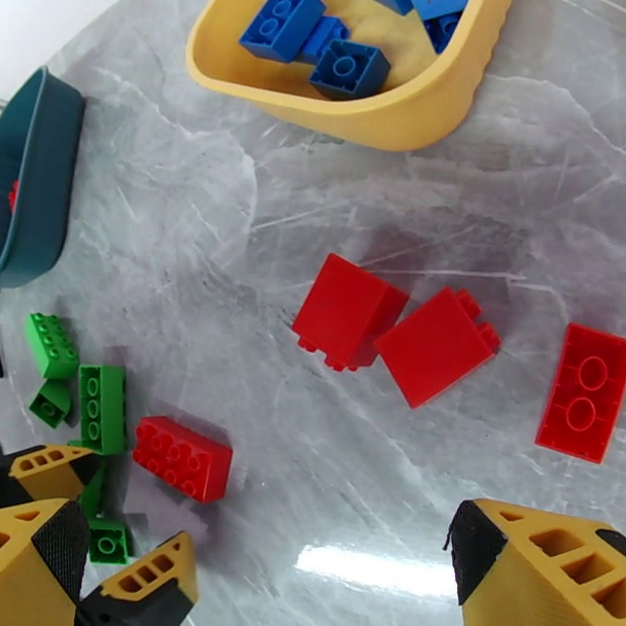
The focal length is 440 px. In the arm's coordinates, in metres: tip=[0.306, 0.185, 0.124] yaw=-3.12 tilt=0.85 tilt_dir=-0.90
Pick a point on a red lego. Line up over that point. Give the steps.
Red lego: pixel (595, 359)
Where the gripper would land: (413, 456)
Offset right in the image ≈ 0.084 m
Offset up in the image ≈ 0.036 m
Image right, in the arm's axes = (cos(yaw), sin(yaw)) = (cos(-3.12), sin(-3.12)) = (-1.000, -0.022)
Image up, in the arm's axes = (-sin(yaw), cos(yaw)) = (0.022, -1.000)
Move = offset right × image right + offset up × image up = 0.084 × (-1.000, -0.022) + 0.036 × (0.022, -1.000) = (-0.083, -0.038) m
Target = tip + move = (0.306, 0.185) + (-0.083, -0.038) = (0.223, 0.147) m
Length of the move = √((-0.083)² + (-0.038)²) = 0.091 m
Lined up before the move (within 0.02 m)? 0.091 ≥ 0.02, so no
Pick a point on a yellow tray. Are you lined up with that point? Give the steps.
Yellow tray: pixel (424, 103)
Where the gripper would land: (413, 456)
Offset right in the image ≈ 0.032 m
Offset up in the image ≈ 0.137 m
Image right, in the arm's axes = (cos(yaw), sin(yaw)) = (cos(-3.12), sin(-3.12)) = (-1.000, -0.022)
Image up, in the arm's axes = (-sin(yaw), cos(yaw)) = (0.022, -1.000)
Move = offset right × image right + offset up × image up = 0.032 × (-1.000, -0.022) + 0.137 × (0.022, -1.000) = (-0.029, -0.138) m
Target = tip + move = (0.306, 0.185) + (-0.029, -0.138) = (0.277, 0.047) m
Length of the move = √((-0.029)² + (-0.138)²) = 0.141 m
Lined up (within 0.02 m)? 0.141 ≥ 0.02, so no
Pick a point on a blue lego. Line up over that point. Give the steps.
Blue lego: pixel (352, 70)
Where the gripper would land: (413, 456)
Offset right in the image ≈ -0.005 m
Offset up in the image ≈ 0.189 m
Image right, in the arm's axes = (cos(yaw), sin(yaw)) = (cos(-3.12), sin(-3.12)) = (-1.000, -0.022)
Image up, in the arm's axes = (-sin(yaw), cos(yaw)) = (0.022, -1.000)
Move = offset right × image right + offset up × image up = -0.005 × (-1.000, -0.022) + 0.189 × (0.022, -1.000) = (0.009, -0.189) m
Target = tip + move = (0.306, 0.185) + (0.009, -0.189) = (0.315, -0.004) m
Length of the move = √(0.009² + (-0.189)²) = 0.189 m
Lined up before the move (within 0.02 m)? 0.189 ≥ 0.02, so no
